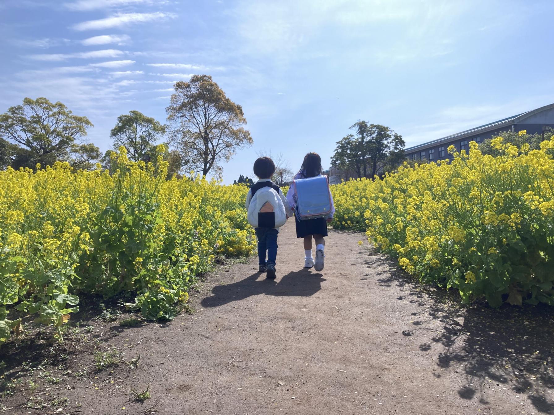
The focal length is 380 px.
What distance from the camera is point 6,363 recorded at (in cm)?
243

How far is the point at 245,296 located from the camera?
4.22m

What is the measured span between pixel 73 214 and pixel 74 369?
1.71m

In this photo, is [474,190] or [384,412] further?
[474,190]

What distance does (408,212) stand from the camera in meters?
5.78

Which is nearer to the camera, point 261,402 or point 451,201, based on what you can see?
point 261,402

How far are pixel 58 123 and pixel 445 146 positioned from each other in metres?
41.9

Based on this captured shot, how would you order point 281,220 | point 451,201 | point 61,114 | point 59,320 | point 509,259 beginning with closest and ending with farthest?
1. point 59,320
2. point 509,259
3. point 451,201
4. point 281,220
5. point 61,114

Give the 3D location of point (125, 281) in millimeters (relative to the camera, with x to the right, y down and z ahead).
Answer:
(-1465, 718, 3676)

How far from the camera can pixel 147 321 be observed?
3.30 meters

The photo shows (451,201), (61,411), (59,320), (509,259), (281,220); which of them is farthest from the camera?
(281,220)

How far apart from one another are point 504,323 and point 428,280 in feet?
4.30

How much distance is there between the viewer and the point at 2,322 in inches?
90.8

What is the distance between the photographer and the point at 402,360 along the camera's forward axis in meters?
2.68

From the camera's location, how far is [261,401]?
2154 millimetres

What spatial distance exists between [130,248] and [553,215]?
351 centimetres

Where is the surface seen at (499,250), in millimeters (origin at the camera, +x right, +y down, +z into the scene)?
(1873, 363, 3186)

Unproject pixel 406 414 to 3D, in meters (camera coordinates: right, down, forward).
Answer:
(0.69, 1.11, 2.03)

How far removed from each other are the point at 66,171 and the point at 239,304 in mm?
3180

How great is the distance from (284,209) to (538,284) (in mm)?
2922

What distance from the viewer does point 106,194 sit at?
156 inches

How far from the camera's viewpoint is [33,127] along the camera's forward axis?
1292 inches

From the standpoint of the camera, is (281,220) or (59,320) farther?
(281,220)
